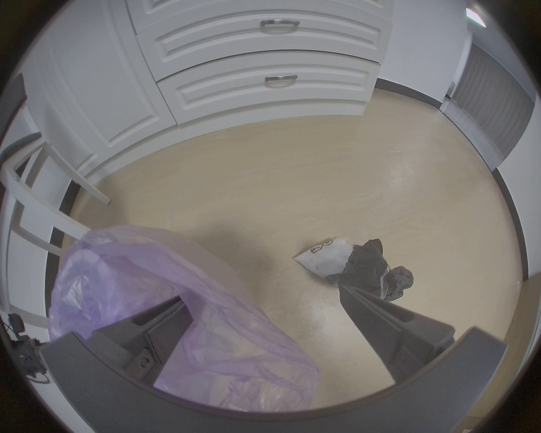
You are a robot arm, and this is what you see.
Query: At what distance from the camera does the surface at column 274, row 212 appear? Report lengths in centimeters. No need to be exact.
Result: The camera is 35 cm from the surface at column 274, row 212.
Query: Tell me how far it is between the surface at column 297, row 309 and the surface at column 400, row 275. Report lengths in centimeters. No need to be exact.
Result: Straight line: 20 cm.
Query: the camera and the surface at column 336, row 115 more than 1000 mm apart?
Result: no
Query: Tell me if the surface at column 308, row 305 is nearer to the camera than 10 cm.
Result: no
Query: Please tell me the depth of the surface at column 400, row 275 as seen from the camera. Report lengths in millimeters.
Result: 126 mm or so.
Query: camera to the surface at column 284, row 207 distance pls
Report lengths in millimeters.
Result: It's about 351 mm away.
